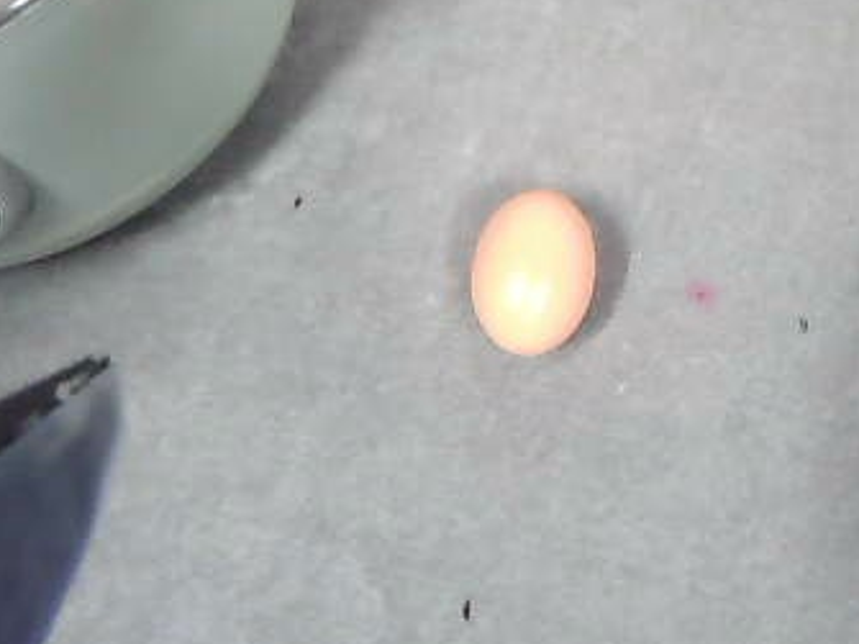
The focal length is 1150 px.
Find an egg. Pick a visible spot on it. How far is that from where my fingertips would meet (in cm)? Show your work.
Where the fingertips would meet: pixel (540, 388), depth: about 13.4 cm
Egg: pixel (534, 270), depth: about 38.5 cm
Ahead = object depth - fingertip depth = 38.5 - 13.4 = 25.1 cm
Right of the fingertips: about -0.2 cm
Down from the fingertips: about 0.9 cm
Straight-line distance = sqrt(ahead^2 + right^2 + down^2) = sqrt(25.1^2 + (-0.2)^2 + 0.9^2) = 25.1 cm
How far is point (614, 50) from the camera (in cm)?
46.4
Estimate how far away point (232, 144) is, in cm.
46.1
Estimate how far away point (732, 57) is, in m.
0.457
